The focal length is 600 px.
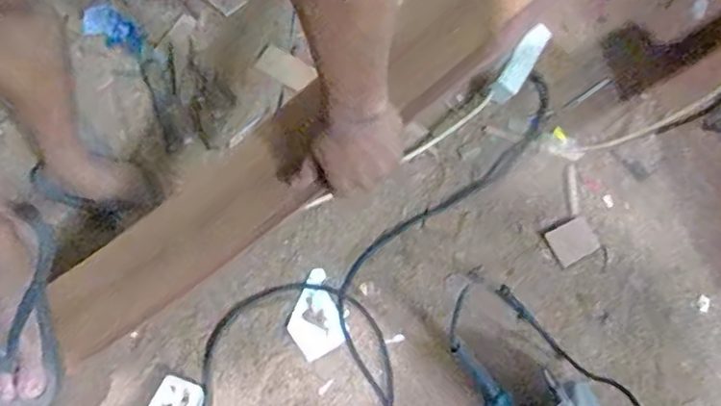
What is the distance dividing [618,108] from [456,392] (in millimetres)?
533

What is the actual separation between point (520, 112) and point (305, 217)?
0.394m

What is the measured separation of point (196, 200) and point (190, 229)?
0.049 m

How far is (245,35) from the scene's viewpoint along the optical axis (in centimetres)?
105.0

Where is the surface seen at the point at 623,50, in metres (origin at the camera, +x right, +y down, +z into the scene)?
(0.454, -0.263, 1.032)

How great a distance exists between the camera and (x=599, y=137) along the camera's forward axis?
0.966 m

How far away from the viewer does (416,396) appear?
0.810m

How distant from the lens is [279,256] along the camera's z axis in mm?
900

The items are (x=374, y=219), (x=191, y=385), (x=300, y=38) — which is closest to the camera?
(x=191, y=385)

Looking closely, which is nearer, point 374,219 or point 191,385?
point 191,385

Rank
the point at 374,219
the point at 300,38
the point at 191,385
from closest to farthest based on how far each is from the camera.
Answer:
the point at 191,385 → the point at 374,219 → the point at 300,38

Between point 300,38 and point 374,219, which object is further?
point 300,38

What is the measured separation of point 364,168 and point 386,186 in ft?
1.192

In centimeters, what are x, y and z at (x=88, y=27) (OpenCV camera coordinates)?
(-47.3, -30.6, 104.1)

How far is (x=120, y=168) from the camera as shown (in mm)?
938

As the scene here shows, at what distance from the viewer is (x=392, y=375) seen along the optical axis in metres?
0.825

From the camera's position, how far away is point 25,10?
1017 mm

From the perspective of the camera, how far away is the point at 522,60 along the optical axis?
3.040ft

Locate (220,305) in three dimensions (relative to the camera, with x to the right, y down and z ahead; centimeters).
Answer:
(-20.5, 15.0, 87.3)

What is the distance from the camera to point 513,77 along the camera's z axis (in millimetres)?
930

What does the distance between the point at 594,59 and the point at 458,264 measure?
0.459m

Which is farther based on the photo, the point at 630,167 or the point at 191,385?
the point at 630,167

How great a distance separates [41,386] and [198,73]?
0.550 meters
